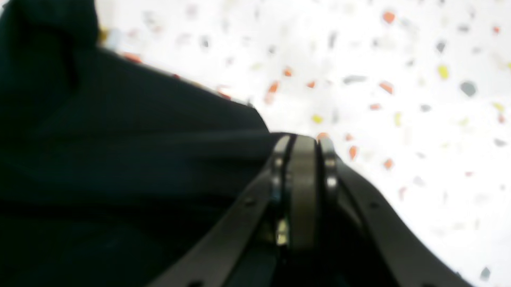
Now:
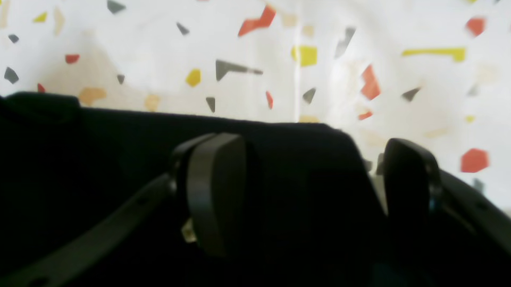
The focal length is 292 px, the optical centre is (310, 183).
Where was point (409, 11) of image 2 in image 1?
[277, 128]
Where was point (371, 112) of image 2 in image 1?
hidden
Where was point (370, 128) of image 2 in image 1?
hidden
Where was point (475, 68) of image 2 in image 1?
hidden
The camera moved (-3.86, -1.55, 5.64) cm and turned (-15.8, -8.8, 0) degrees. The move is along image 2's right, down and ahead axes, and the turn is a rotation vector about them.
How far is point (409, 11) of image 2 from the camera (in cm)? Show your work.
In image 1: (277, 128)
Lens distortion: small
Corrected for the turn = (277, 128) rotated by (15.8, 8.8, 0) degrees = (321, 38)
Disparity in x = 321 - 409 = -88 px
Pixels from centre = 321 - 310 = 11 px
Depth = (focal length · move right - pixels from centre · move ahead) / disparity = (292 · (-3.86) - 11 · 5.64) / (-88) = (-1127.12 - 62.04) / (-88) = -1189.16 / (-88) = 13.5 cm
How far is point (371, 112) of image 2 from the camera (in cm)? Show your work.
In image 1: hidden, so can't triangulate
Depth by eye ≈ 14.2 cm
